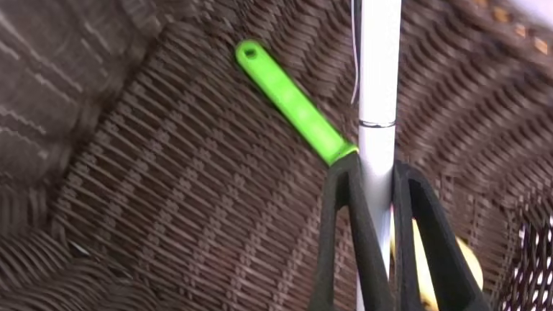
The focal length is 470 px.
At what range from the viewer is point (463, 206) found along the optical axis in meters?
0.255

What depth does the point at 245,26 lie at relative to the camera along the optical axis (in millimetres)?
241

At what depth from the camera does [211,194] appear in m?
0.228

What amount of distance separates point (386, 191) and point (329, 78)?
126mm

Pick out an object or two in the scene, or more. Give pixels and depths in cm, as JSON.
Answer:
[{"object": "white pen", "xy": [380, 53], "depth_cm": 11.3}]

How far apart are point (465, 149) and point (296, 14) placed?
0.362 feet

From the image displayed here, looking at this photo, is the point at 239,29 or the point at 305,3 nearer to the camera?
the point at 305,3

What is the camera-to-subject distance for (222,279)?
0.219 meters

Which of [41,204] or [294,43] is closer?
[41,204]

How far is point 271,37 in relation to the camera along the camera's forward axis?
23.8 centimetres

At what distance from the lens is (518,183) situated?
23.8cm

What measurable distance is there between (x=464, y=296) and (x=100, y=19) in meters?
0.176

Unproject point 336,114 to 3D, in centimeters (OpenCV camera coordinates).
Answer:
(3.3, -2.2, 25.4)

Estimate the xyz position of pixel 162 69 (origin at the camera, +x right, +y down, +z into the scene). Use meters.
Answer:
(-0.054, -0.041, 0.238)

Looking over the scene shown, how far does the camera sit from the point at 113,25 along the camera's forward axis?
20.7 cm

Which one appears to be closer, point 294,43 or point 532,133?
point 532,133

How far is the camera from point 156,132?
9.06 inches

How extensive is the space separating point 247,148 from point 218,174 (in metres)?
0.020
